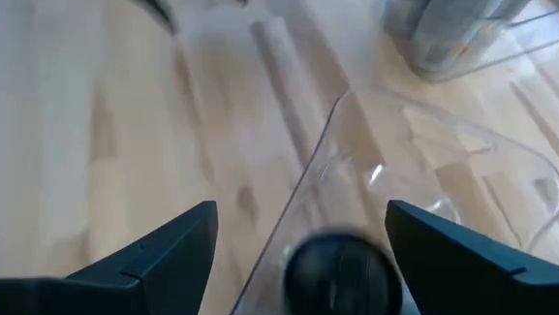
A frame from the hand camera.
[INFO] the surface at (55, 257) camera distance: 29.4 centimetres
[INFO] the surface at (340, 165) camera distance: 33.1 centimetres
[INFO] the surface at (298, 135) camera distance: 34.4 centimetres
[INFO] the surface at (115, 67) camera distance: 37.8 centimetres
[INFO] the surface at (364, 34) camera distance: 39.8 centimetres
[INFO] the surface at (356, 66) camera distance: 37.9 centimetres
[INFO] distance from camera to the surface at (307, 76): 37.4 centimetres
